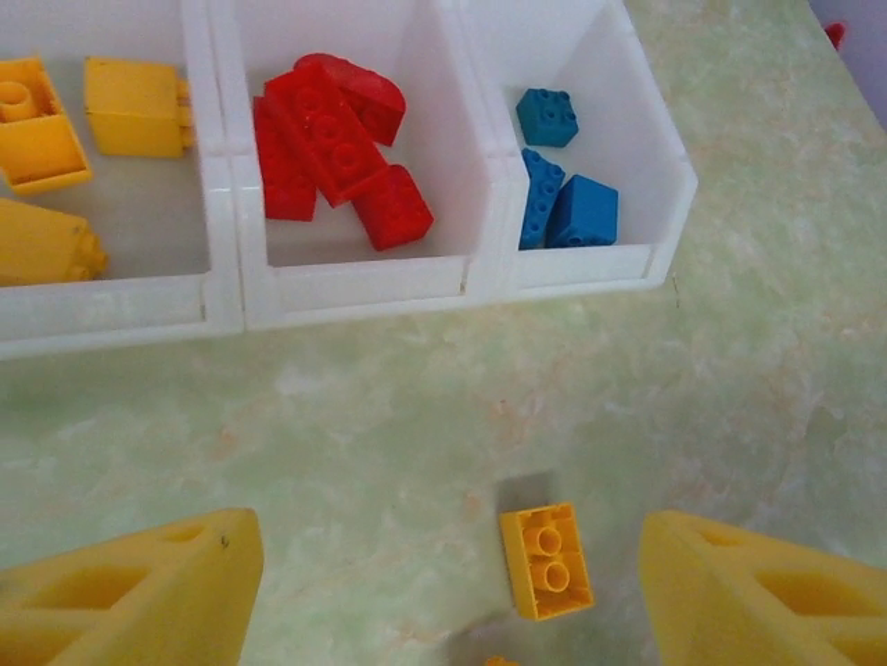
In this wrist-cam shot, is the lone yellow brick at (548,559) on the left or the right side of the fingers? Right
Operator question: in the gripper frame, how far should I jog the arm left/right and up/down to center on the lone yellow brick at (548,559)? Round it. Right: 5 centimetres, down: 15 centimetres
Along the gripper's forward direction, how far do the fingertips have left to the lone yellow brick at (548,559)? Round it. 11 centimetres
